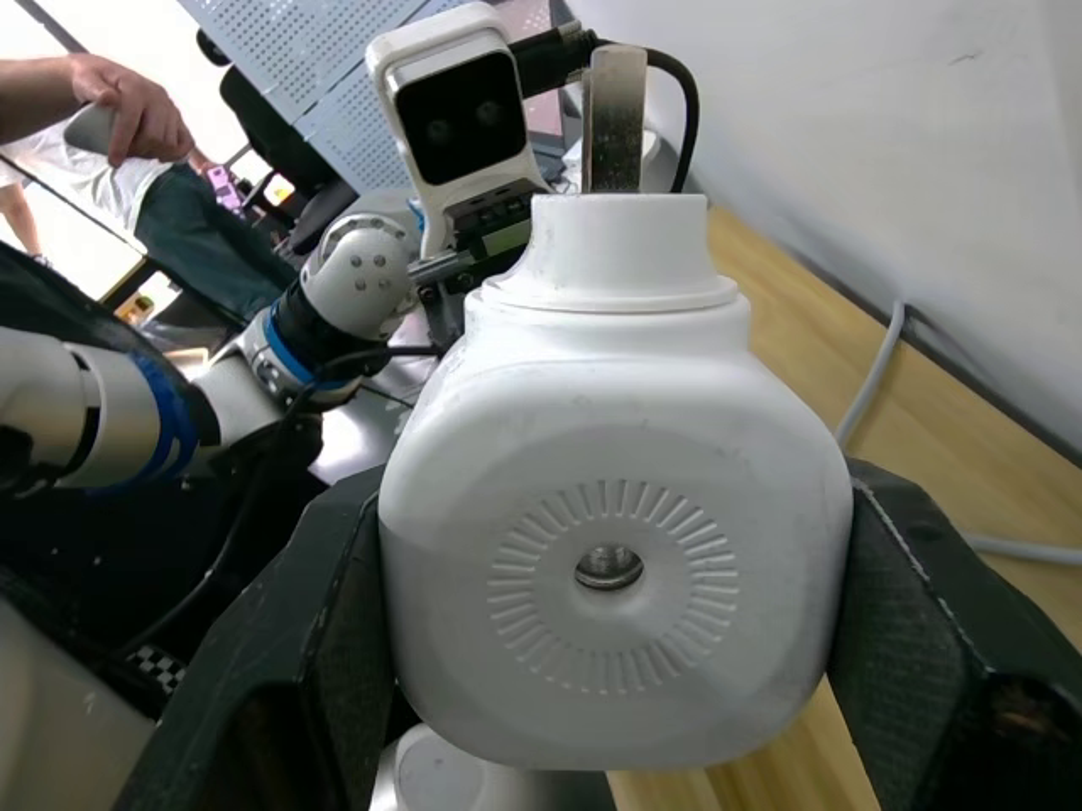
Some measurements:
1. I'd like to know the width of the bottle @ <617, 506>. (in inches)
2.1 inches wide.
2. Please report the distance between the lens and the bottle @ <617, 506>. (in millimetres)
Close to 76 millimetres.
